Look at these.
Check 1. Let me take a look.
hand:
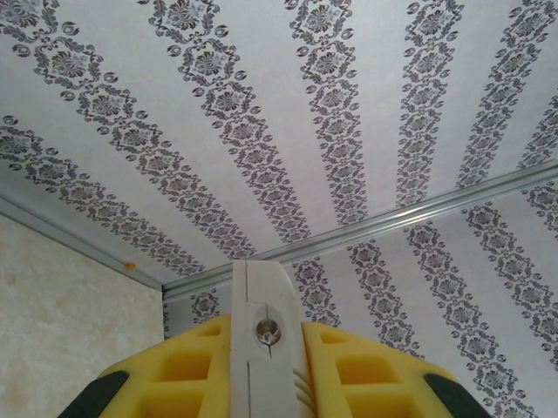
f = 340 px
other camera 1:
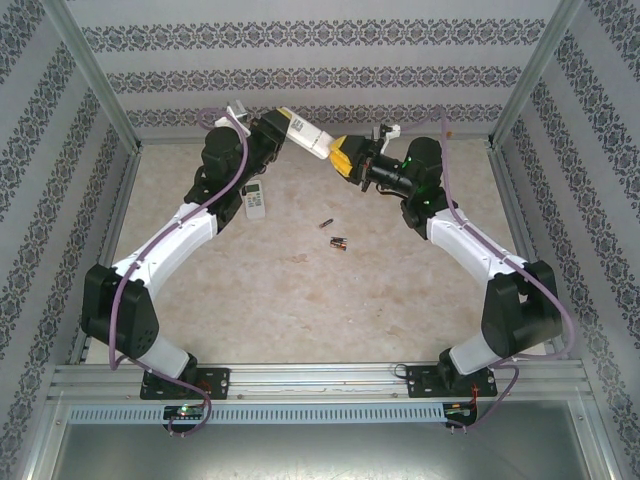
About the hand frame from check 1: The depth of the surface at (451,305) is 69.3 cm.
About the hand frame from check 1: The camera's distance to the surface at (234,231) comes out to 72.7 cm.
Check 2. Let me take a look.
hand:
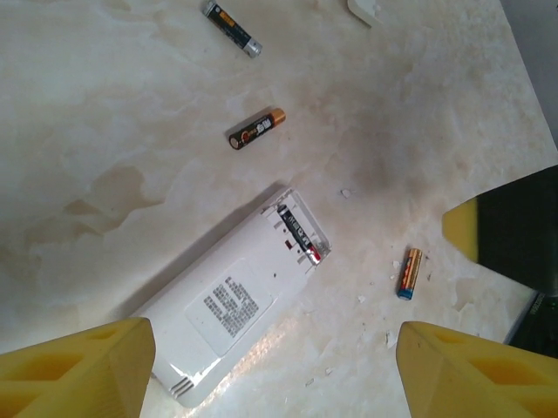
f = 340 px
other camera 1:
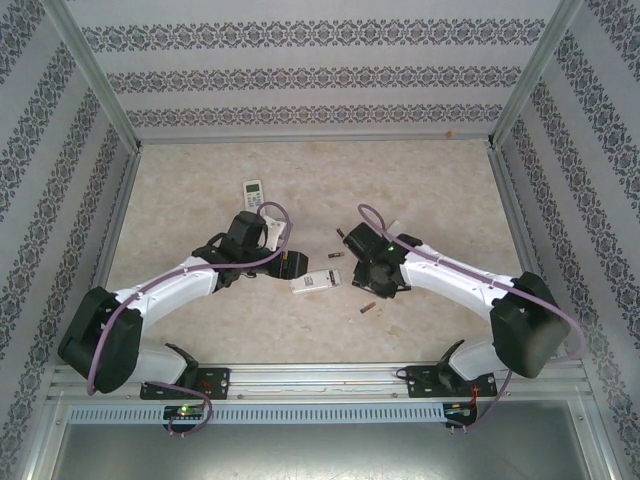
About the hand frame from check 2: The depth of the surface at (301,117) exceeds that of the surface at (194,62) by 3.9 cm.
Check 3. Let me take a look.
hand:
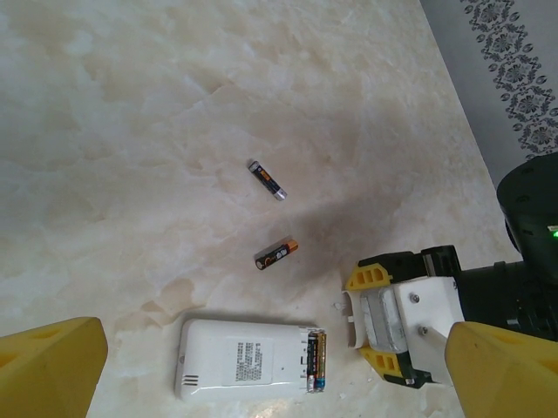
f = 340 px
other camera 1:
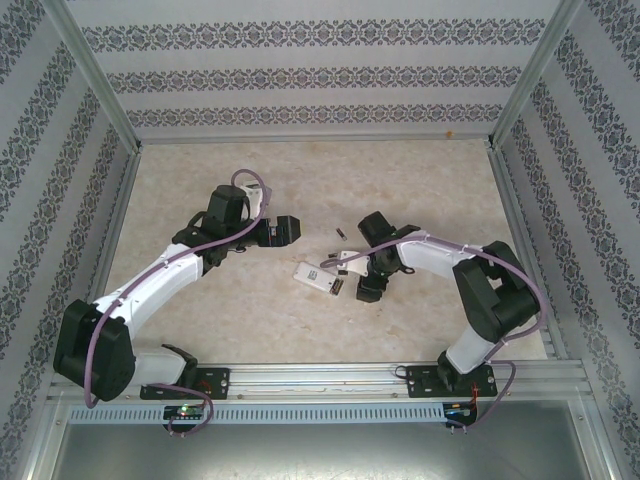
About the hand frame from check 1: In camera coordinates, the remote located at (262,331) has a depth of 7.4 cm.
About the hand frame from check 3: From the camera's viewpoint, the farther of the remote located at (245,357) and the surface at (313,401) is the surface at (313,401).
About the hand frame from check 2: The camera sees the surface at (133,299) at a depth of 16.8 cm.
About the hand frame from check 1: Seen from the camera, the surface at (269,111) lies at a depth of 47.5 cm.
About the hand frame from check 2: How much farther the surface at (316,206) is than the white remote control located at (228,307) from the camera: 6.6 cm.
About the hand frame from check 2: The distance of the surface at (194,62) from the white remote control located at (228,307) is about 14.6 cm.
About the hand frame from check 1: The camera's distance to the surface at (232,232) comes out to 72.9 cm.
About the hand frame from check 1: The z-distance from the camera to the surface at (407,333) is 69.1 cm.
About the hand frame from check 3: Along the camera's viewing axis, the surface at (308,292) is 31.3 cm out.
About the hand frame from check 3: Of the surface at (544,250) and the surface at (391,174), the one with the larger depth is the surface at (391,174).
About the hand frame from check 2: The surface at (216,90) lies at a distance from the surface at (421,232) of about 20.8 cm.
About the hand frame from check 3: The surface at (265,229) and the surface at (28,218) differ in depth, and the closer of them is the surface at (28,218).
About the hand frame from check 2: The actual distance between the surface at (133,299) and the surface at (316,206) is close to 13.1 cm.
